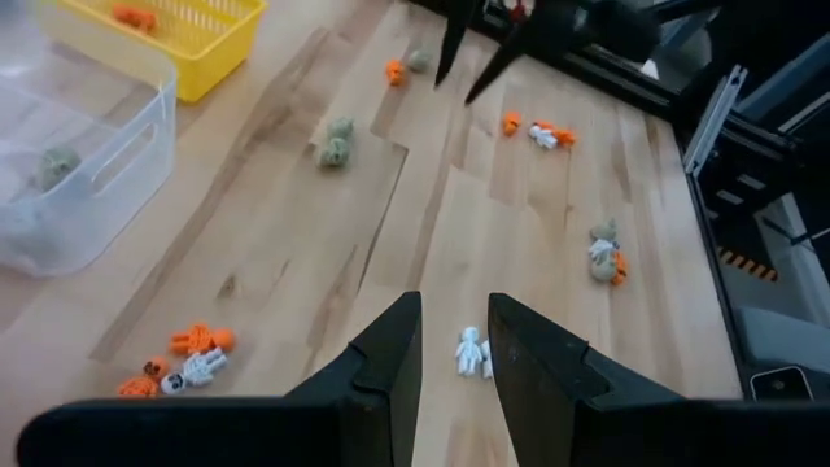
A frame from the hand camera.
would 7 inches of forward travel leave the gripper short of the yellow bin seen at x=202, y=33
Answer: Yes
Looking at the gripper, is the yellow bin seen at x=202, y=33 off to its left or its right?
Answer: Left
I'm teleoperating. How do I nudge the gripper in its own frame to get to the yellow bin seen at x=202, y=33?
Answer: 8.5 inches to the left / 4.1 inches up / 13.5 inches forward
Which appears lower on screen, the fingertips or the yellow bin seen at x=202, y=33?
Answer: The fingertips
